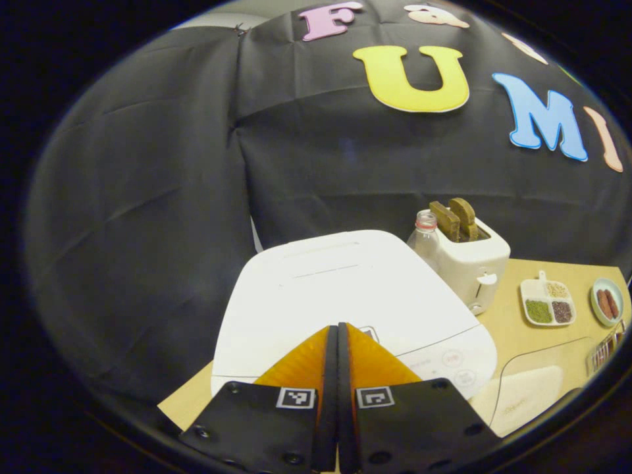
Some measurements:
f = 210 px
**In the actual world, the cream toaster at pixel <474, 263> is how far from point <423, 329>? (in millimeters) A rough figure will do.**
214 millimeters

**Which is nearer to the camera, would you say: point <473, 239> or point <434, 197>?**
point <473, 239>

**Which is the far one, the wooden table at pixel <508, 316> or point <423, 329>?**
the wooden table at pixel <508, 316>

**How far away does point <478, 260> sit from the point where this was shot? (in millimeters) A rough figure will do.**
262 millimeters

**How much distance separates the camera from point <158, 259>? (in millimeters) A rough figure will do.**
555 millimeters

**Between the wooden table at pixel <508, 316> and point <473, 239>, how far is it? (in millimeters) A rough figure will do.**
215 millimeters

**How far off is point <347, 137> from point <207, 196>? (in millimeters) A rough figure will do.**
546 millimeters

